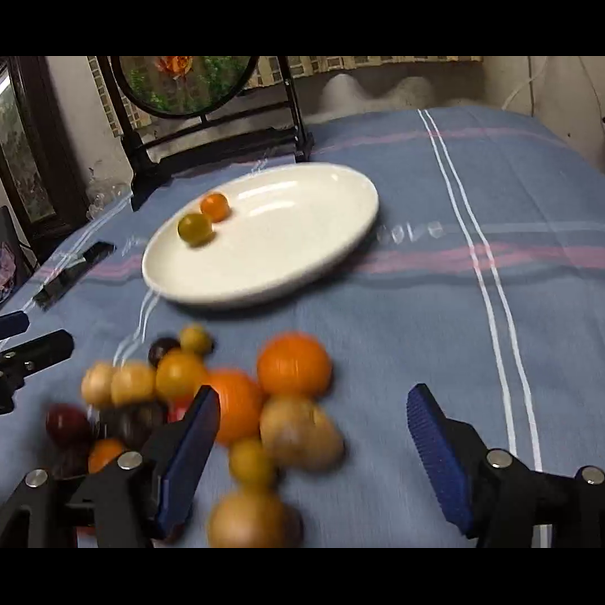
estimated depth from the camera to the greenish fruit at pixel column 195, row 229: 0.371 m.
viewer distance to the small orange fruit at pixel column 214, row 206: 0.409 m.
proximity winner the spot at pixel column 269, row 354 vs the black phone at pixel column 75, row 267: The spot at pixel column 269, row 354.
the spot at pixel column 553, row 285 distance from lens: 0.208 m.
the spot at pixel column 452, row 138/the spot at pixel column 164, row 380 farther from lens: The spot at pixel column 452, row 138.
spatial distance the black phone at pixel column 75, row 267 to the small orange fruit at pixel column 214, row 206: 0.261 m.
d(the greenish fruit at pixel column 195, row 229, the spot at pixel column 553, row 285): 0.354 m.
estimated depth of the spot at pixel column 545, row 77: 0.761 m.
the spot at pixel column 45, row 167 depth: 1.222 m.
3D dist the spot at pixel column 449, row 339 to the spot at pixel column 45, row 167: 1.790 m.
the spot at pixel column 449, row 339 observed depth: 0.212 m.
